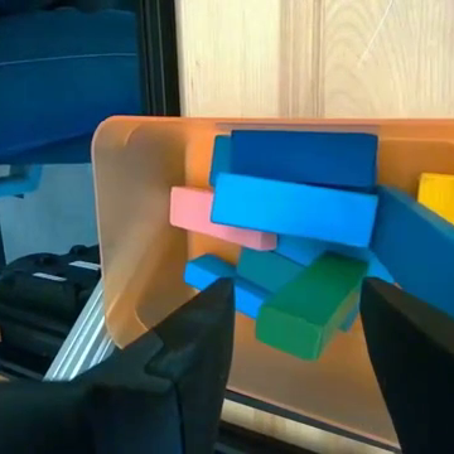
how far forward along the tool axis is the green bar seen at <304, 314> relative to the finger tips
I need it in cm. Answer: Estimated 2.9 cm.
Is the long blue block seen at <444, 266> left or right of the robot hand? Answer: Right!
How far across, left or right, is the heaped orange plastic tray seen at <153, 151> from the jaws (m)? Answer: 0.073 m to the left to line up with the heaped orange plastic tray seen at <153, 151>.
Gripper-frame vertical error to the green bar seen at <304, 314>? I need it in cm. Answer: In the gripper's frame, the vertical correction needed to align with the green bar seen at <304, 314> is 2.5 cm down.
